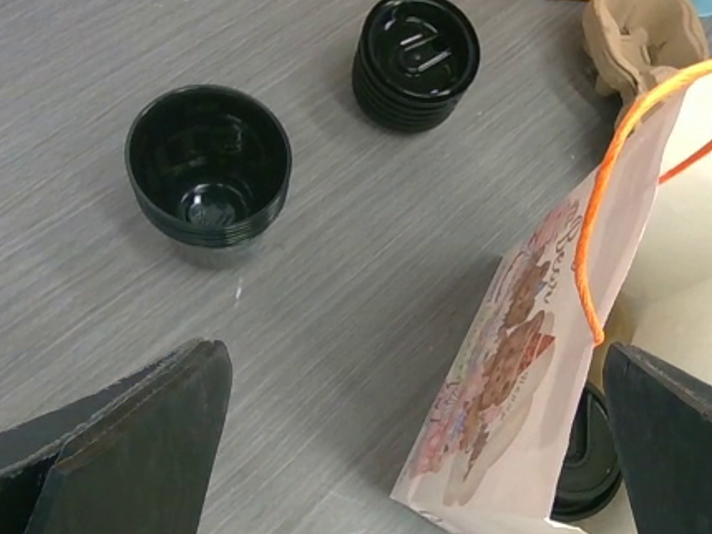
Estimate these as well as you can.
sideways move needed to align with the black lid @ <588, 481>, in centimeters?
9.2 cm to the right.

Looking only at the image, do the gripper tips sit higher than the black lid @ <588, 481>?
Yes.

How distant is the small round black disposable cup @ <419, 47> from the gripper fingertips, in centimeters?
39.1 cm.

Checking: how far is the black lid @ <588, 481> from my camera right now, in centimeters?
36.2 cm.

